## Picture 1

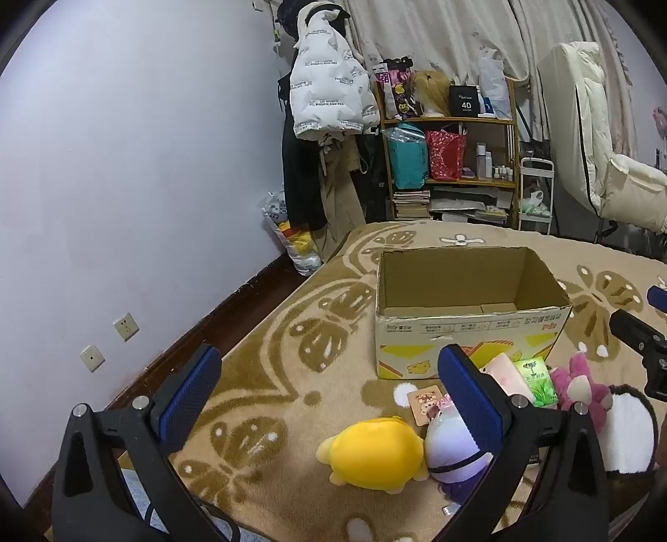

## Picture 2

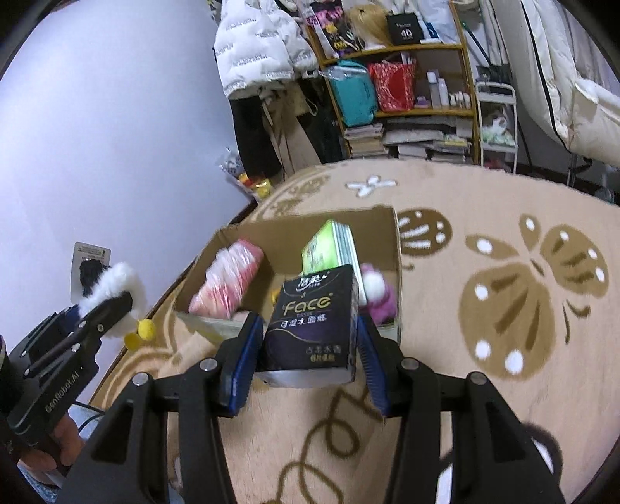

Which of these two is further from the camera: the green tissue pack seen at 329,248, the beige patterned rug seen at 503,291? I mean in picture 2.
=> the beige patterned rug
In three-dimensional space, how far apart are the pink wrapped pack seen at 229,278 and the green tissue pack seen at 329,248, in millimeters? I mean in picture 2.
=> 152 mm
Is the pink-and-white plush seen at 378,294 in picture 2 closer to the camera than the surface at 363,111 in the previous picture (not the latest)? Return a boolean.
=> true
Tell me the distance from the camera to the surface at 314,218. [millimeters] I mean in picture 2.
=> 283 mm
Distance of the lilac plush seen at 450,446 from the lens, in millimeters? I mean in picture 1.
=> 158 mm
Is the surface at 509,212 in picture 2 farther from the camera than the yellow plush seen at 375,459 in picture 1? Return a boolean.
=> true
